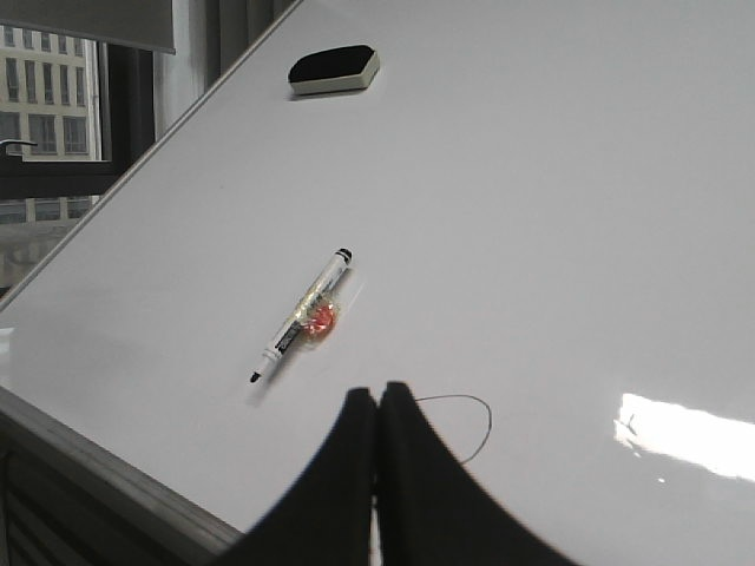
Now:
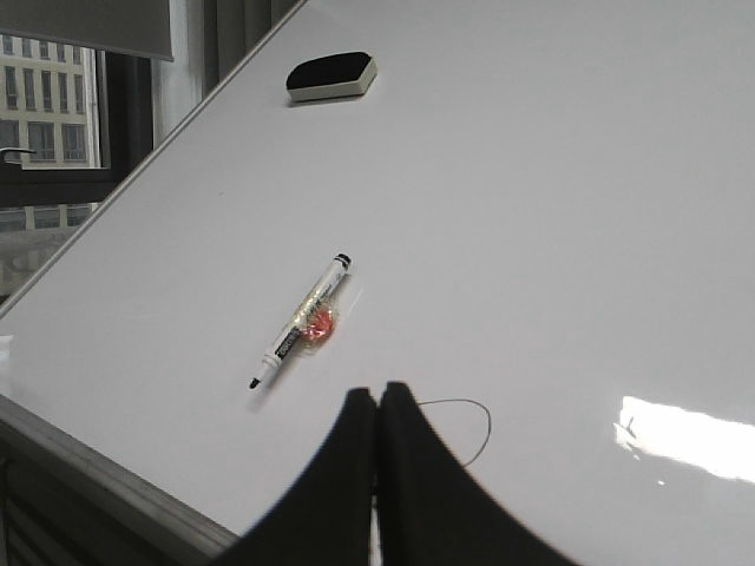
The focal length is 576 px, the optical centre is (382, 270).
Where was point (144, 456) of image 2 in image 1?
[144, 450]
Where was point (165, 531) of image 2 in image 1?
[165, 524]
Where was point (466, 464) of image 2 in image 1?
[465, 460]
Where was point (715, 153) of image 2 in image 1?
[719, 150]
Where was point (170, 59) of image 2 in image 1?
[172, 51]
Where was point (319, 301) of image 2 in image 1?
[320, 295]
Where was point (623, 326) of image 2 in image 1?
[625, 323]
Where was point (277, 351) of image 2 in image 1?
[278, 346]
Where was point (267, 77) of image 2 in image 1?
[269, 70]
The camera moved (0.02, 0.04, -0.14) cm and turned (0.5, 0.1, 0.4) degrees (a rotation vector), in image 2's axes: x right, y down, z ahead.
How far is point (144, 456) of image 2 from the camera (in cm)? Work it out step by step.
In image 1: (144, 450)
Lens distortion: small
Without the rotation = (144, 450) rotated by (-0.5, -0.1, -0.4) degrees = (143, 457)
Parallax in x = 143 - 144 = -1 px, too small to triangulate
Depth: about 46.4 cm
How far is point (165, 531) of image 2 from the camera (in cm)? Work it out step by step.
In image 1: (165, 524)
Lens distortion: small
Without the rotation = (165, 524) rotated by (-0.5, -0.1, -0.4) degrees = (165, 532)
Parallax in y = 532 - 531 = 1 px, too small to triangulate
Depth: about 41.0 cm
